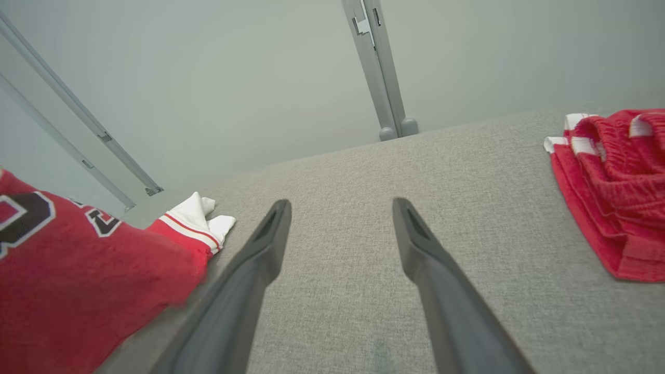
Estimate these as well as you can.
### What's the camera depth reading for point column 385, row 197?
10.2 in

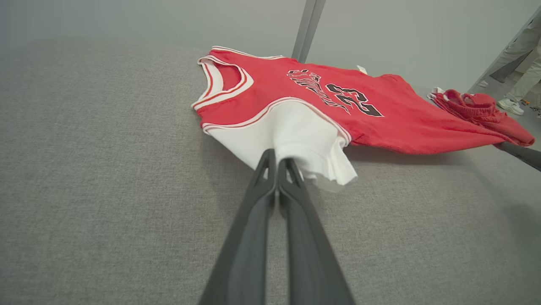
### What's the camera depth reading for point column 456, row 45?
32.5 in

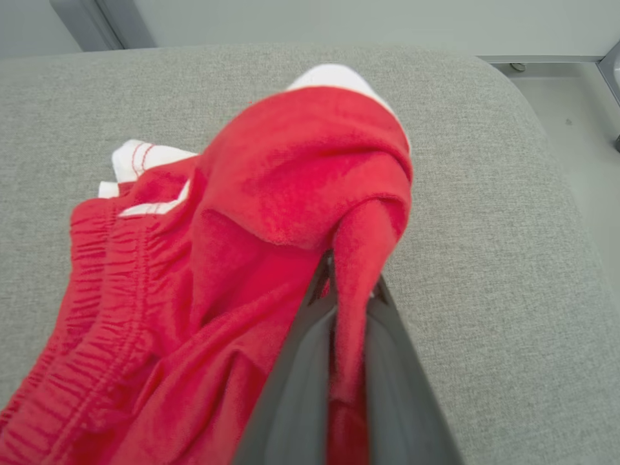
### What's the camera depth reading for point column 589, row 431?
5.7 in

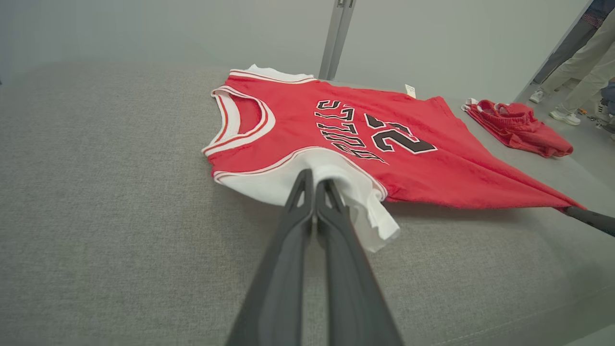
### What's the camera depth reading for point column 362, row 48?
30.6 in

